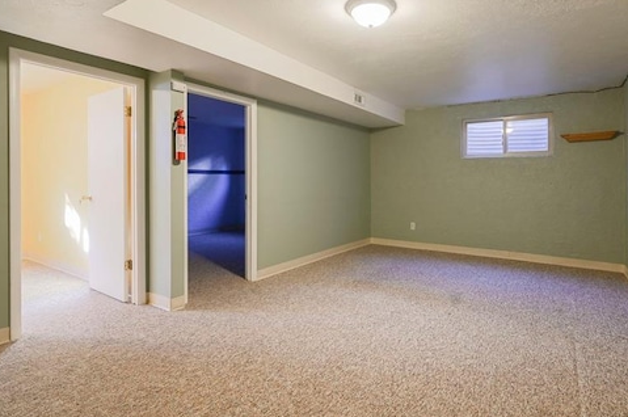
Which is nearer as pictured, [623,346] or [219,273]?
[623,346]

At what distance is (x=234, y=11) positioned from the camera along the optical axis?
2.64 metres

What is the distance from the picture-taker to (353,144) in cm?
604

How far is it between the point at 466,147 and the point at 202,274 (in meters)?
4.29

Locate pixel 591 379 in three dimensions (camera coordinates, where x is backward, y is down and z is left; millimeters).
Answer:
(-1944, 986, -1606)

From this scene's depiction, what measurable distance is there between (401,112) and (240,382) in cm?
499

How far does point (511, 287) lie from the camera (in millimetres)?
3718

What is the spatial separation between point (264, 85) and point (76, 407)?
2992mm

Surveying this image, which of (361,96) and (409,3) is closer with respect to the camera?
(409,3)

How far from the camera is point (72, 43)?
9.01 ft

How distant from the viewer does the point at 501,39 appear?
2944 mm

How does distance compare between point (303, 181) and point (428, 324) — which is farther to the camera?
point (303, 181)

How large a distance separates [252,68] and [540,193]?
424 centimetres

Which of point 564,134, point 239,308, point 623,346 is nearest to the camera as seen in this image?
point 623,346

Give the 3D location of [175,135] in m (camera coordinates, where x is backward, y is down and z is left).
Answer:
(-3.30, -0.65, 1.23)

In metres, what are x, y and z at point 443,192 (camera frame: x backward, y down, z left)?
(-5.69, -0.27, -2.14)

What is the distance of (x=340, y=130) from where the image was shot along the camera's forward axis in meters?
5.72

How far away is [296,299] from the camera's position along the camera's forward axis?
353 centimetres

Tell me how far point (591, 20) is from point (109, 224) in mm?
4548

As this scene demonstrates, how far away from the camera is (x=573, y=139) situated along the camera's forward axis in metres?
4.50

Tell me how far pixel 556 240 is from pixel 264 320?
421 cm

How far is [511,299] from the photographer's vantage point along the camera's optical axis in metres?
3.34

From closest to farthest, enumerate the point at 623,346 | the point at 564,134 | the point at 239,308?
the point at 623,346 → the point at 239,308 → the point at 564,134
